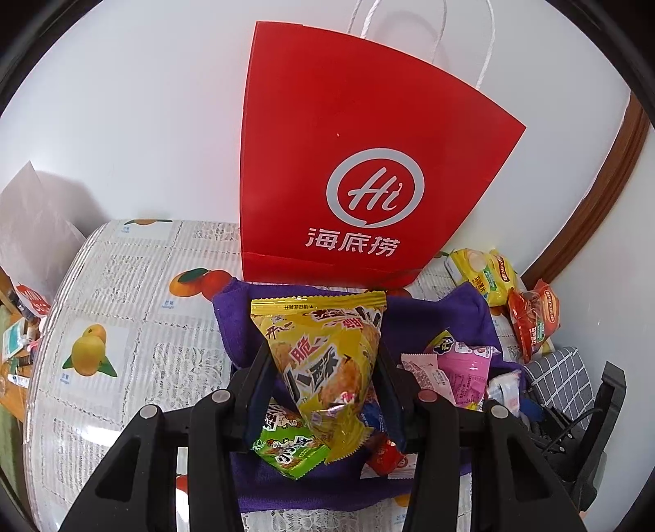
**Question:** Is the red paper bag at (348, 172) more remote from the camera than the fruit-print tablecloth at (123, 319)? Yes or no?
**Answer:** No.

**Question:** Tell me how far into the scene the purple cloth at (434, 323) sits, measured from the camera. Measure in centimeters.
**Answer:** 29.6 cm.

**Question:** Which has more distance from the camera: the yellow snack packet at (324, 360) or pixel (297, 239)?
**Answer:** Pixel (297, 239).

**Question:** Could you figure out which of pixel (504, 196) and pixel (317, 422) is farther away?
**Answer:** Pixel (504, 196).

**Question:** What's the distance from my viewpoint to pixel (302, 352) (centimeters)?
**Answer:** 9.6 cm.

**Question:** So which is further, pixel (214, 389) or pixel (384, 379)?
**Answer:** Pixel (214, 389).

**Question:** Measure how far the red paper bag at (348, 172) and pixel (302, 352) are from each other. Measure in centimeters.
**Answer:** 14.3 cm.

